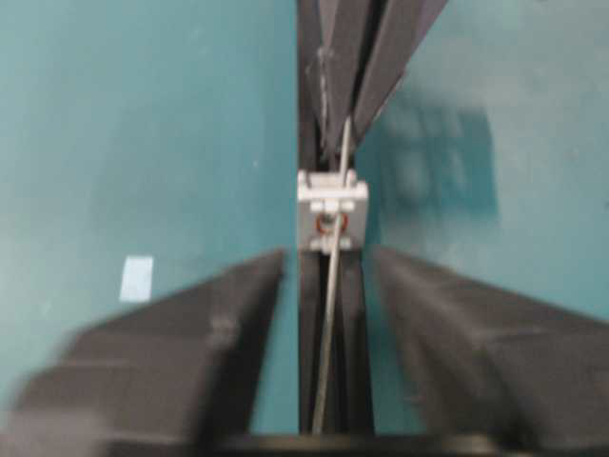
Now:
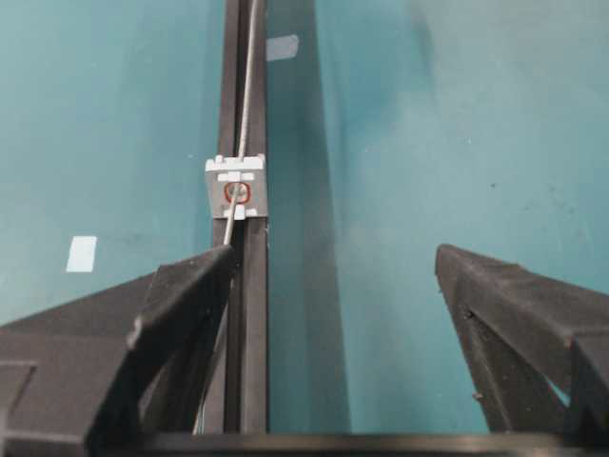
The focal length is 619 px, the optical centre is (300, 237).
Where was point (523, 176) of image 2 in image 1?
out of view
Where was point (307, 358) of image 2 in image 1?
[400, 412]
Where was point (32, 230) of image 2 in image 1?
[80, 250]
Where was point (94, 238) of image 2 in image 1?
[150, 260]
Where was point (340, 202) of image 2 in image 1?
[427, 223]
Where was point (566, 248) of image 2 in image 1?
out of view
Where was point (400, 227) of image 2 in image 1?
[498, 255]
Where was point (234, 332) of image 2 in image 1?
[327, 392]
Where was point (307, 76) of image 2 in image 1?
hidden
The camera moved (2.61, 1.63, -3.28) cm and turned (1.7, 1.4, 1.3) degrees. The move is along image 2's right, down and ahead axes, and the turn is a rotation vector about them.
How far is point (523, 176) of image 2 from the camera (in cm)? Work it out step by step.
Same point in image 1: out of view, so can't triangulate
Depth by eye ≈ 28.5 cm
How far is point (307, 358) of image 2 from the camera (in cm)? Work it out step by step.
Same point in image 1: (400, 412)
Lens distortion: small
Without the rotation = (400, 412) rotated by (-1.7, -1.4, -1.3) degrees = (390, 429)
Shift in x = 390 - 307 = 83 px
Pixels from centre = 390 - 300 = 90 px
Depth = (focal length × move right - pixels from centre × move ahead) / shift = (619 × 2.61 - 90 × (-3.28)) / 83 = (1615.59 - (-295.2)) / 83 = 1910.79 / 83 = 23.0 cm
